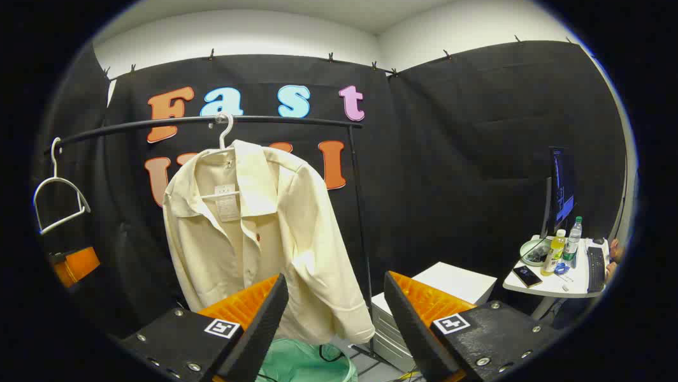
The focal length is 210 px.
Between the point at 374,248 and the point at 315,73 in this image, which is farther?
the point at 374,248

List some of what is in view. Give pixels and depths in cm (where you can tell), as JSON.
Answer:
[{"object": "black rail", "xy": [201, 118], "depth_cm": 31.8}, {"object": "small table", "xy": [549, 287]}]

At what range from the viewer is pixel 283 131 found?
1.029 metres

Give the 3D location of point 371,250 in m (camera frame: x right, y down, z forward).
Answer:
(0.228, 0.473, 1.353)

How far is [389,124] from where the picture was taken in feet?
4.609

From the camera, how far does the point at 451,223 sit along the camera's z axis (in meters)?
1.204

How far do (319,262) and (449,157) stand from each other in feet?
3.965

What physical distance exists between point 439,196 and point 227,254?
1306 mm

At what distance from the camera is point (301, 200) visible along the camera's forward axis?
36.8cm

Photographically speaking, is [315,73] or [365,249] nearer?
[365,249]

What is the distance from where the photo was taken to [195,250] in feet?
1.133

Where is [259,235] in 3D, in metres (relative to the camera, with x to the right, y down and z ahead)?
(-0.152, 0.097, 0.358)

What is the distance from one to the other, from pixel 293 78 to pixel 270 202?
1089mm

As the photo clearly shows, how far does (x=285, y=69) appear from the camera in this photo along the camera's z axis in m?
1.024

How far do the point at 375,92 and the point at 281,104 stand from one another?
753 mm

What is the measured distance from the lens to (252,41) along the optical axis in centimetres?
95.9

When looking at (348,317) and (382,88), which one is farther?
(382,88)

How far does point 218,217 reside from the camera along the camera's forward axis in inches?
15.36
